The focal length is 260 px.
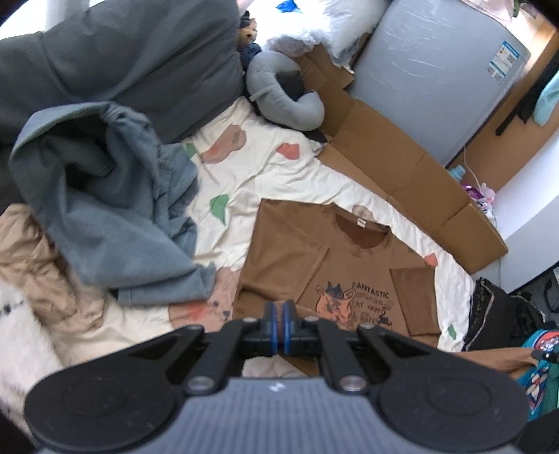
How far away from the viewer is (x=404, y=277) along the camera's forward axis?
65.1 cm

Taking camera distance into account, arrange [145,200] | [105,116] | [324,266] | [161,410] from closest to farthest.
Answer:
[161,410]
[105,116]
[145,200]
[324,266]

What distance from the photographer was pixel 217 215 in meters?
0.550

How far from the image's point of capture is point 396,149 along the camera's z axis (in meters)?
0.768

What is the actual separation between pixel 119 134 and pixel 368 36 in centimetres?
79.9

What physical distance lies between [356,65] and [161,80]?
2.089 ft

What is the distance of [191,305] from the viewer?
0.445 meters

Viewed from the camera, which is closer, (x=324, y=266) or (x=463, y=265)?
(x=324, y=266)

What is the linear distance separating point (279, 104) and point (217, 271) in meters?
0.480

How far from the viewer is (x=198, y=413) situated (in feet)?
0.155

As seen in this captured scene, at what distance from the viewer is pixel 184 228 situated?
507mm

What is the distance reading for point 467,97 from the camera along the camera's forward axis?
53.2 centimetres

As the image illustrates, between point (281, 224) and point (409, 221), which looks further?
point (409, 221)

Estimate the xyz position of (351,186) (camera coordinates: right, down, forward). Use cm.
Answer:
(23.2, -18.3, 76.7)

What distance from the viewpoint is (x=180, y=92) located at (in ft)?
1.651

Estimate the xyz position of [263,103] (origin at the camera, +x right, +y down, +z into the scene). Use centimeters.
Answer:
(-3.9, -39.6, 64.1)

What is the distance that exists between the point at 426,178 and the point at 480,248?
1.044 ft

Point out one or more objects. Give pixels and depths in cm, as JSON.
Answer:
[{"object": "brown T-shirt", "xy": [349, 272], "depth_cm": 59.7}]
